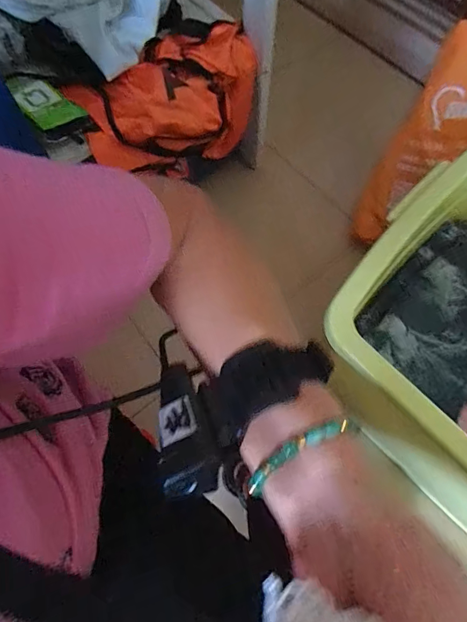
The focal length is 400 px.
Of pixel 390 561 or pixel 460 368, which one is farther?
pixel 460 368

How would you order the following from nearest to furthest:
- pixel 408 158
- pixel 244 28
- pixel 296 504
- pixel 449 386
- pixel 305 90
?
pixel 296 504 → pixel 449 386 → pixel 244 28 → pixel 408 158 → pixel 305 90

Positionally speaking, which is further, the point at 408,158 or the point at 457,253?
the point at 408,158

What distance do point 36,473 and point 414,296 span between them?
54.3cm

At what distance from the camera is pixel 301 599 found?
0.535 feet

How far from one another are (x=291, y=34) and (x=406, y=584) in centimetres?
104.8

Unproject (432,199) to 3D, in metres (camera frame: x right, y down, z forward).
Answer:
(0.219, -0.125, 0.439)

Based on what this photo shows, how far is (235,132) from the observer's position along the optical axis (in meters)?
0.646

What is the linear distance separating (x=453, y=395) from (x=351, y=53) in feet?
2.683

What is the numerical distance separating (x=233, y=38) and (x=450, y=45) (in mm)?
317

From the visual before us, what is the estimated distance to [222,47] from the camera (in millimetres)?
564

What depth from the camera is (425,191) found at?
0.447 m

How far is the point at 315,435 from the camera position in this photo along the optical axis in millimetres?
195

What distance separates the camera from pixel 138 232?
213 mm

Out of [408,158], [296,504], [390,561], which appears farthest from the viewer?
[408,158]

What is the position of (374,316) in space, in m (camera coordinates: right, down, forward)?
(0.206, 0.004, 0.597)

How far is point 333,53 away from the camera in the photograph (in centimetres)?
91.0

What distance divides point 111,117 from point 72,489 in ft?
1.690

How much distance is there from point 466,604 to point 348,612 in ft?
0.134

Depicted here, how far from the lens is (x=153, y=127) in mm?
573

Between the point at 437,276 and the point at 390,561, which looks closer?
the point at 390,561

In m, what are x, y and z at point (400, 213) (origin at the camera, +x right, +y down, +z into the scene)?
(0.186, -0.111, 0.445)

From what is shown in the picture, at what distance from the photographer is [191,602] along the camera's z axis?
324mm
